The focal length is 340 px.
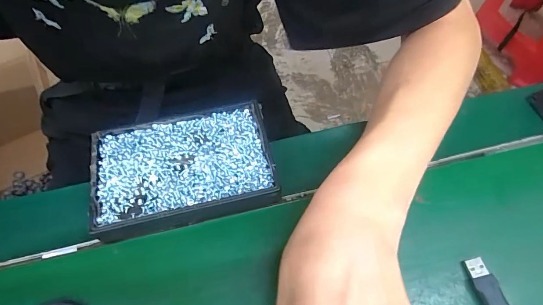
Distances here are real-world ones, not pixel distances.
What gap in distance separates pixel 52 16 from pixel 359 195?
0.923ft

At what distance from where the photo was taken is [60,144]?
1.384 ft

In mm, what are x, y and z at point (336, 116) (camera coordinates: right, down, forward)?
(222, -120, 1154)

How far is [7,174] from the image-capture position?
101.8cm

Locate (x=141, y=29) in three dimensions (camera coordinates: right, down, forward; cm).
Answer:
(-10.8, -10.2, 28.8)

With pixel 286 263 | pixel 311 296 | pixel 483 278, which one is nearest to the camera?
pixel 311 296

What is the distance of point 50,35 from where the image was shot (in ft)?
0.998

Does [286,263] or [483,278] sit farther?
[483,278]

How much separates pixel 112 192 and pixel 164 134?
6.0 centimetres

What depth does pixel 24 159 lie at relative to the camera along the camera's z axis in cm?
104.4

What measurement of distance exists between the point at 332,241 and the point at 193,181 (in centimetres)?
12.6

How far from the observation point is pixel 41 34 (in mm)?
307

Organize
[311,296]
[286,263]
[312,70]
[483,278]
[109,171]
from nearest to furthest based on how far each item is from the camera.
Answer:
[311,296] → [286,263] → [483,278] → [109,171] → [312,70]

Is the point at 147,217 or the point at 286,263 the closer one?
the point at 286,263

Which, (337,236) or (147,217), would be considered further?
(147,217)

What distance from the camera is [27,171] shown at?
102.6cm

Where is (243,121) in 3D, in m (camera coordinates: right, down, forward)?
(-0.023, -0.025, 0.285)

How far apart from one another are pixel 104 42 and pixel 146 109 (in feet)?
0.342

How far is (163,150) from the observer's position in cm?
27.1

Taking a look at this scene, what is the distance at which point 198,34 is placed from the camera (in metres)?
0.308

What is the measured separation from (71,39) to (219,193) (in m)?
0.198

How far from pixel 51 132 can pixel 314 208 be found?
392 mm

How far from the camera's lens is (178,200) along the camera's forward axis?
9.75 inches
